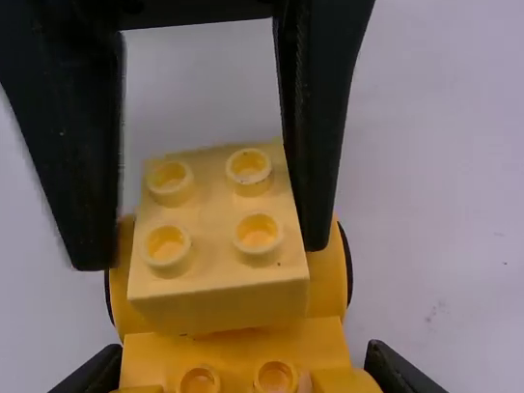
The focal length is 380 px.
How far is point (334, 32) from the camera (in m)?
0.06
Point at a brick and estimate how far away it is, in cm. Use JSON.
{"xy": [217, 232], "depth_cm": 7.4}
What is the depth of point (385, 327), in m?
0.11
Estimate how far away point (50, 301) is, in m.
0.12
